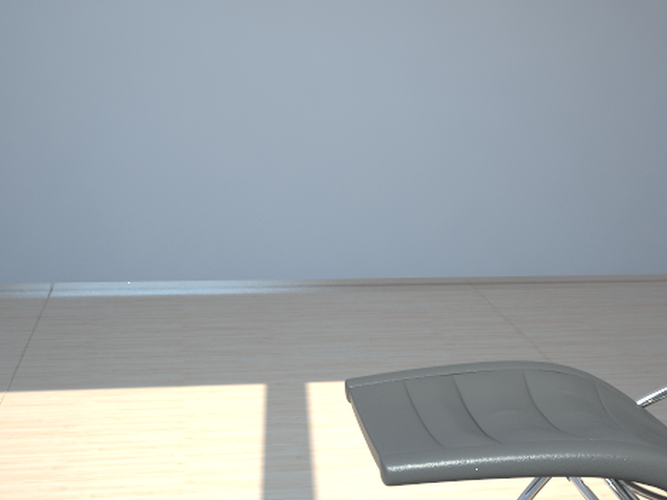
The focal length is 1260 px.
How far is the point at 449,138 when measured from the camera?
24.1 ft

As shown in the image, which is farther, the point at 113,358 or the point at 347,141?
the point at 347,141

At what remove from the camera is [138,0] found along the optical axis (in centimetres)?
698

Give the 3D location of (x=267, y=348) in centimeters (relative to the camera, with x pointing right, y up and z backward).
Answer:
(-31, -46, -605)

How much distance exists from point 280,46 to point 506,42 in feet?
4.33

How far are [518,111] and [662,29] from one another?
1.01m

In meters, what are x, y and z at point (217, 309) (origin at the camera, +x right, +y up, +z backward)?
(-0.61, -0.31, -6.80)

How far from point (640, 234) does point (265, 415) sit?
3375 mm

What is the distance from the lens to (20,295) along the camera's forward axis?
7.08m

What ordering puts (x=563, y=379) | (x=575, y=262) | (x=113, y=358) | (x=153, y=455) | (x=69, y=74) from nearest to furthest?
(x=563, y=379) → (x=153, y=455) → (x=113, y=358) → (x=69, y=74) → (x=575, y=262)

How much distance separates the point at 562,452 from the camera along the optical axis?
8.47 ft

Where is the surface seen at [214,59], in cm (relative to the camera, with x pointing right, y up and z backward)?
(-66, 107, -708)

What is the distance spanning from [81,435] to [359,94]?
3044 mm

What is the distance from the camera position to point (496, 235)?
24.5 ft

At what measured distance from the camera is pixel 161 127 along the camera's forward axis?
7.12 m

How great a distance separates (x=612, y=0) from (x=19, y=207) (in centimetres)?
358

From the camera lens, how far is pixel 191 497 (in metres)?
4.24

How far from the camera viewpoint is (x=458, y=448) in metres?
2.62

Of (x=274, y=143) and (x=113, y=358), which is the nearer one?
(x=113, y=358)

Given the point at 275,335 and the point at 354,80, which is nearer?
the point at 275,335

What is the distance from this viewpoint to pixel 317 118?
7.22 metres

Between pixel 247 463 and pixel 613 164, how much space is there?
148 inches

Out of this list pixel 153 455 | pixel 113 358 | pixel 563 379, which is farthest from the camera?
pixel 113 358
